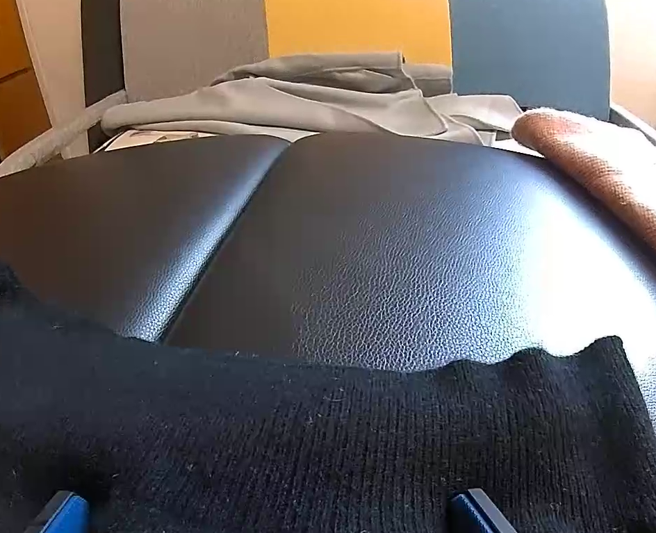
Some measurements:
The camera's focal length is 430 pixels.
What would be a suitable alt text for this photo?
Black ribbed fabric in front of a shiny dark leather-like surface, with a crumpled greyish cloth and colored panels behind.

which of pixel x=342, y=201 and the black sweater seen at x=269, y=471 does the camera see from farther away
Pixel x=342, y=201.

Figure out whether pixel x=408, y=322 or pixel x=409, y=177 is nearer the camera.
Pixel x=408, y=322 is nearer.

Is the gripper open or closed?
Open, with its fingers apart

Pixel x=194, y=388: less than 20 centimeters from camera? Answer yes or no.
Yes

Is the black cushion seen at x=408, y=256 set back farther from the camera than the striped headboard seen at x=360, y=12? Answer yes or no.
No

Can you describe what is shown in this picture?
Two blue-and-dark gripper tips appear at the bottom edge by a black ribbed fabric, with a glossy dark padded surface beyond it, and a greyish cloth, an orange-brown textured item and grey, yellow and blue panels further back.

